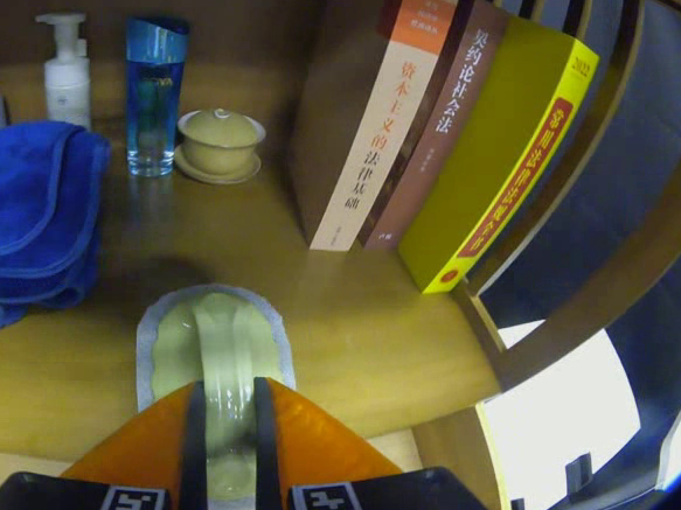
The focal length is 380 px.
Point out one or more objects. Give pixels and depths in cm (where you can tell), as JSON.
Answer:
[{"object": "saucer", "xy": [222, 175], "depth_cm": 35.1}, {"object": "blue clear tumbler", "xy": [153, 93]}, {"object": "white pump bottle", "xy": [67, 76], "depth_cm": 24.0}, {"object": "wooden countertop", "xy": [28, 362], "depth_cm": 17.1}]

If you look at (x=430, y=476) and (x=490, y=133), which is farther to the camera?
(x=490, y=133)

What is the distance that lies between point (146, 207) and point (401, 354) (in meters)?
0.26

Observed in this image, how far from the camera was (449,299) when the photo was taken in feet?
1.18

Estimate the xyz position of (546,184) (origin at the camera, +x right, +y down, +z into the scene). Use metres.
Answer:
(0.169, -0.058, 0.269)

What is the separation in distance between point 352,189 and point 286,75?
0.18 m

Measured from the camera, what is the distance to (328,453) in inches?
3.63

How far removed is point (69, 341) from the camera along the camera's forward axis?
195 mm

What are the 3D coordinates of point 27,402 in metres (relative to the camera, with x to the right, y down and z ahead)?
(-0.175, 0.108, 0.154)

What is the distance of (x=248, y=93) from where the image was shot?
369 mm

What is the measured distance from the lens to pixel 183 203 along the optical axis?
0.33 meters

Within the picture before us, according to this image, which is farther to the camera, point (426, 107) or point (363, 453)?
point (426, 107)

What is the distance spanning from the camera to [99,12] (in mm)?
231

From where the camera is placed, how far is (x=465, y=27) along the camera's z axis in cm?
21.9

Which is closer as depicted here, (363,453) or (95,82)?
(363,453)

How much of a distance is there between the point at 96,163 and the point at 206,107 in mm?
177

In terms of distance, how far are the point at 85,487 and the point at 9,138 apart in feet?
0.95

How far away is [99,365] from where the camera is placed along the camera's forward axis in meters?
0.19
